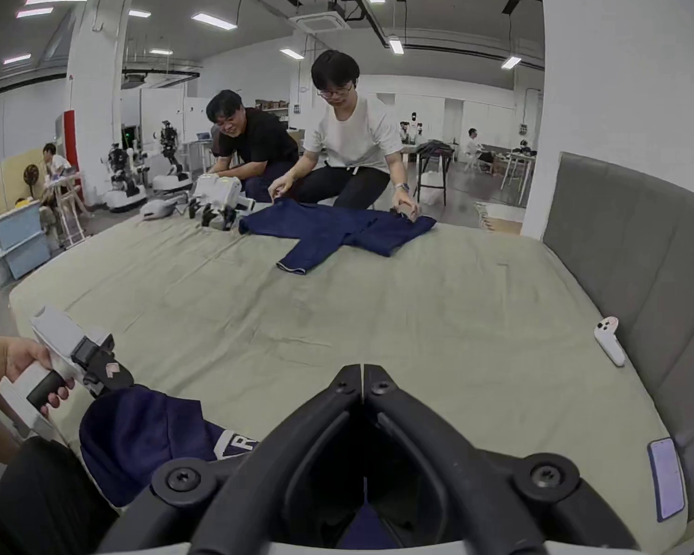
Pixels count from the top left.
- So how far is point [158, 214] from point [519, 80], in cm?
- Approx. 958.6 cm
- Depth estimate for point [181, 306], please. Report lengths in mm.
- Approx. 510 mm
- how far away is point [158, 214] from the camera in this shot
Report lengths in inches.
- Approx. 40.0 in
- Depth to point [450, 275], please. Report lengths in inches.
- Approx. 25.5 in
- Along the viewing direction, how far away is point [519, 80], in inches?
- Approx. 213.9 in
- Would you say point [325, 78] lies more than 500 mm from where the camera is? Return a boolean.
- True
